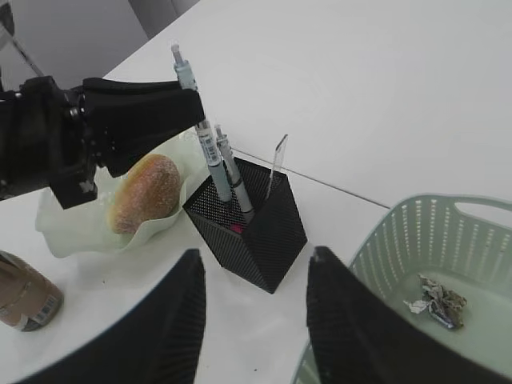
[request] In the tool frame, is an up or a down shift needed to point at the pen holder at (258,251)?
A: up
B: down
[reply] B
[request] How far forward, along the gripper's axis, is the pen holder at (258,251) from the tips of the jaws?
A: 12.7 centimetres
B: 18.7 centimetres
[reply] B
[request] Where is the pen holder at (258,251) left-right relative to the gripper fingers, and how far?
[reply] 0.7 centimetres right.
